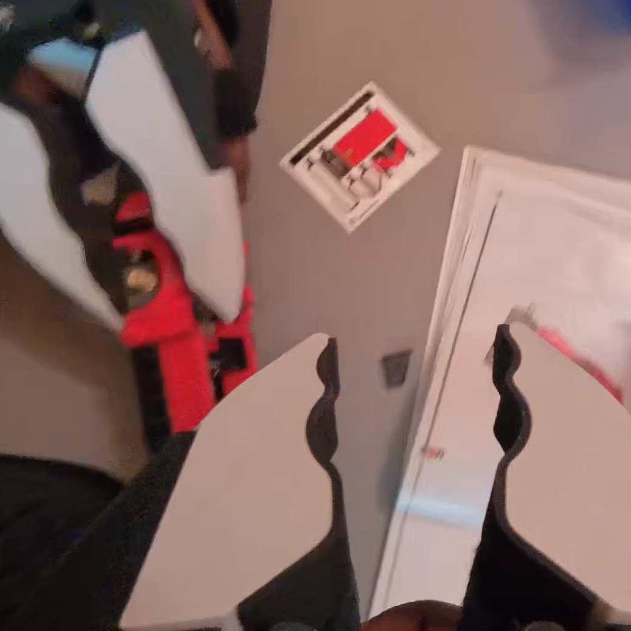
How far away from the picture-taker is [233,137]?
0.207m

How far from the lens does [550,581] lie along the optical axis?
57 millimetres

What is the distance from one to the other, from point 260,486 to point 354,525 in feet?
0.550

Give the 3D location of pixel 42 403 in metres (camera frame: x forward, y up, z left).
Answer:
(0.267, -0.045, 0.125)

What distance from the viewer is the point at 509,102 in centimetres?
26.6

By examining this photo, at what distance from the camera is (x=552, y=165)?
25.4 centimetres

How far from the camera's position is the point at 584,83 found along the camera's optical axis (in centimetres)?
26.2

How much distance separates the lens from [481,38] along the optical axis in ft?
0.909

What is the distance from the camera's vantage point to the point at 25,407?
267 millimetres

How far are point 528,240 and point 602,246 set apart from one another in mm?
40

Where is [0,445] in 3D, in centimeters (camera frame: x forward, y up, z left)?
(26.5, -6.4, 14.2)

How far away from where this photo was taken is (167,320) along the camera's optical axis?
0.640 ft

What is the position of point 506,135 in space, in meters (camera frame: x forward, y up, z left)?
(0.263, 0.096, -0.105)

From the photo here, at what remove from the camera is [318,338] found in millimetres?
124
